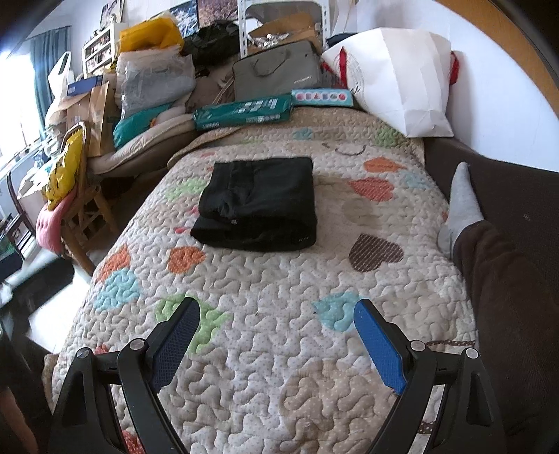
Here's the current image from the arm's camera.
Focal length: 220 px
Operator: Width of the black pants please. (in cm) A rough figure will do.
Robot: about 16 centimeters
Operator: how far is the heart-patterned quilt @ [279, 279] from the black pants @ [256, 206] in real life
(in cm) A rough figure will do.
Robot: about 10 centimeters
